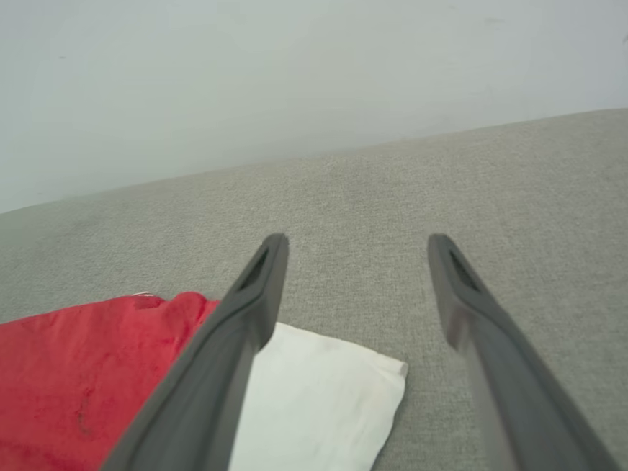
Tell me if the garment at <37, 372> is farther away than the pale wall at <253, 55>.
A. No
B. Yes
A
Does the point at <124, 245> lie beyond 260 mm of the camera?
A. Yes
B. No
A
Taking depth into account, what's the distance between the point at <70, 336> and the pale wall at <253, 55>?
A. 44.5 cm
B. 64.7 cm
A
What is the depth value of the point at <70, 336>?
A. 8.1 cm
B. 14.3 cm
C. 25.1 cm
C
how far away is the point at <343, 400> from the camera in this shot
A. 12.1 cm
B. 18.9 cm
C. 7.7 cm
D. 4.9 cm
B
